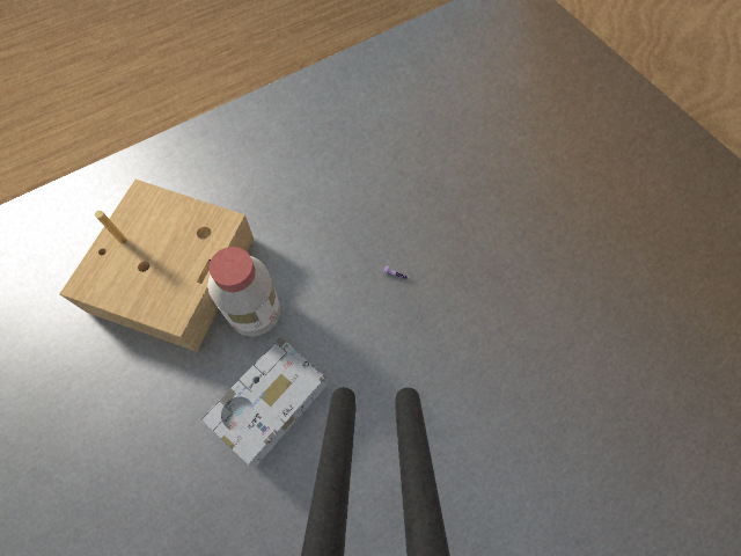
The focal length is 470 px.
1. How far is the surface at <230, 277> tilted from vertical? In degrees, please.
90
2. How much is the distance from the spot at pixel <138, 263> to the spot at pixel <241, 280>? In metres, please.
0.116
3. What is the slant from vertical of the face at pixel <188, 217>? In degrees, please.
90
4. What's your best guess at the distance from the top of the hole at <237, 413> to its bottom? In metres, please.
0.005
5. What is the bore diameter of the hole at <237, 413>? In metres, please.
0.025
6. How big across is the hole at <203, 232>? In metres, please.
0.012
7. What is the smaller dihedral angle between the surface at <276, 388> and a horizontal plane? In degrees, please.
0
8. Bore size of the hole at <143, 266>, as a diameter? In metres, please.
0.009
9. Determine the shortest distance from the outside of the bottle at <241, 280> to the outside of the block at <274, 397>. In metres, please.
0.021
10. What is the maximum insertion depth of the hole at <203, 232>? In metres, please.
0.005
